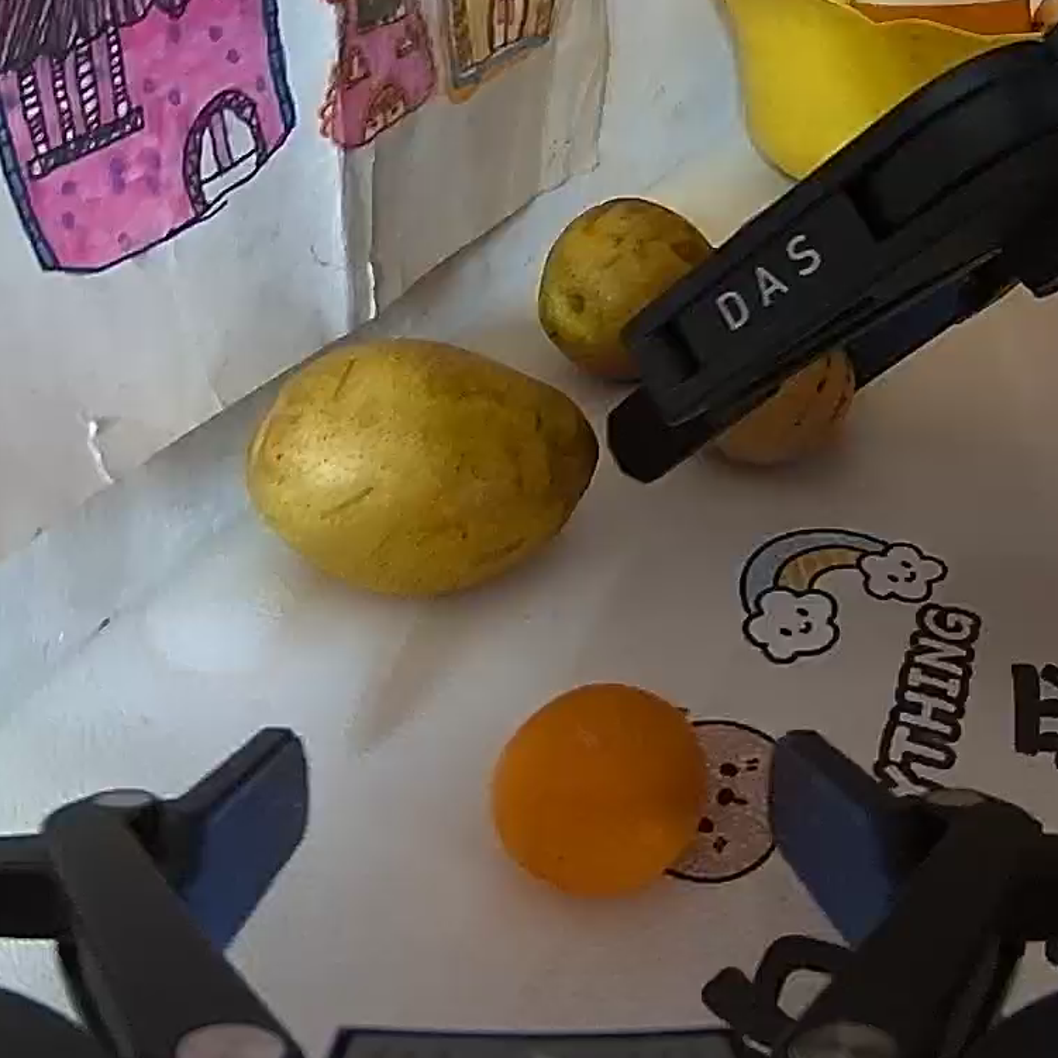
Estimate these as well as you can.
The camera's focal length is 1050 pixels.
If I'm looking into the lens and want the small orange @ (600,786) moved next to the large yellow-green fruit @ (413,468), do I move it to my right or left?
Right.
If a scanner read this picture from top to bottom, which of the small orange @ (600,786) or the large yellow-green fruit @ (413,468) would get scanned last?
The small orange.
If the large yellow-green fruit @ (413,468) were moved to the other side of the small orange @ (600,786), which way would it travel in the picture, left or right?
Right.
